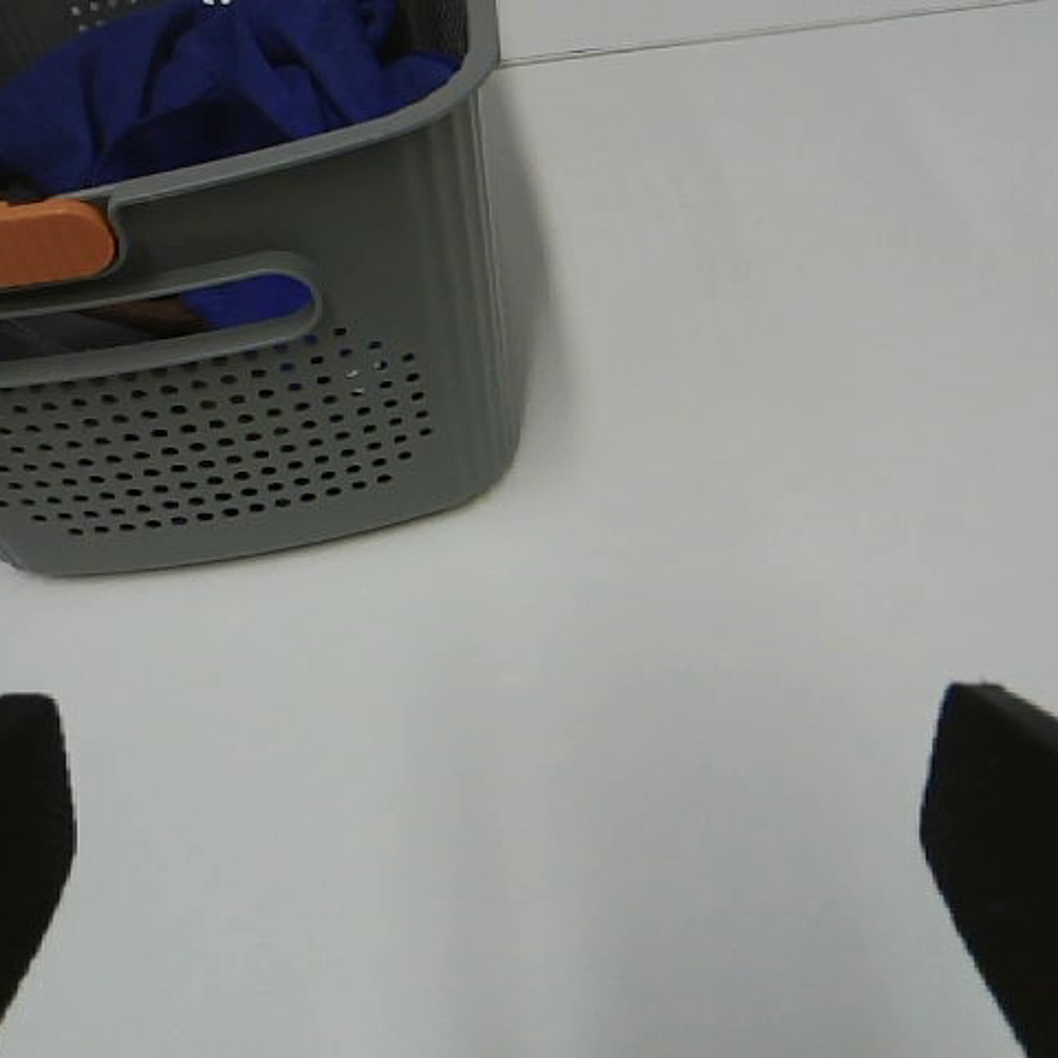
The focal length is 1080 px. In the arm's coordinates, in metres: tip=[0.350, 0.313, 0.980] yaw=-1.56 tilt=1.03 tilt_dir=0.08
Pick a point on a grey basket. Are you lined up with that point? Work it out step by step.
Grey basket: at (239, 419)
Going straight down, the gripper lands: below the image
Gap right in the image: about -0.108 m
Gap up in the image: about 0.208 m
Image right, in the arm's axes = (cos(yaw), sin(yaw)) = (cos(-1.56), sin(-1.56)) = (0.011, -1.000)
Image up, in the arm's axes = (-sin(yaw), cos(yaw)) = (1.000, 0.011)
Move = gap right * image right + gap up * image up = -0.108 * (0.011, -1.000) + 0.208 * (1.000, 0.011) = (0.207, 0.110) m
Target = tip + move = (0.350, 0.313) + (0.207, 0.110) = (0.557, 0.423) m
Distance to move = sqrt(0.207^2 + 0.110^2) = 0.234 m
Lined up (within 0.02 m)? 0.234 >= 0.02, so no
